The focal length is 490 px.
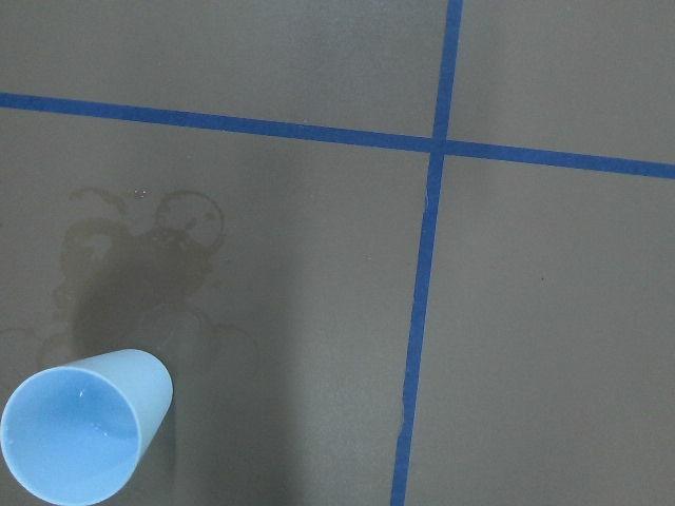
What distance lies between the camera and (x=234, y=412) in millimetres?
345

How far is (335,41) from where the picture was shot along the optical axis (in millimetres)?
332

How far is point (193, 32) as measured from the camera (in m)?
0.333

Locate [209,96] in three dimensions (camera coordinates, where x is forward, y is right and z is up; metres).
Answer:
(0.335, -0.088, 0.107)

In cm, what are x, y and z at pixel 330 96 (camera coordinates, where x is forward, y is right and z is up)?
(33.4, -0.5, 10.6)

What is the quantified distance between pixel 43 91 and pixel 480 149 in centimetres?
30.4

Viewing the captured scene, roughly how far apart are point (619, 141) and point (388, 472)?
0.927 ft

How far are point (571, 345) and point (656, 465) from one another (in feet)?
0.356

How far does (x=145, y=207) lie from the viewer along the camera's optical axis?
33.8 centimetres

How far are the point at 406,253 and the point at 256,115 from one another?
141 mm

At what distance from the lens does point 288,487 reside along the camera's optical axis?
348mm

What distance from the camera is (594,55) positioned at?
0.332m

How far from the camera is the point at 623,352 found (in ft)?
1.123

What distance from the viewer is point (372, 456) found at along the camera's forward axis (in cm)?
34.7

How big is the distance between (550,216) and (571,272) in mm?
42

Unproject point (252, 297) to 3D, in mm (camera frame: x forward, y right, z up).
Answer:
(341, -60, -33)

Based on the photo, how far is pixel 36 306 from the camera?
342 mm

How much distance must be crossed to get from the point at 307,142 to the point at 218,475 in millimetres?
245
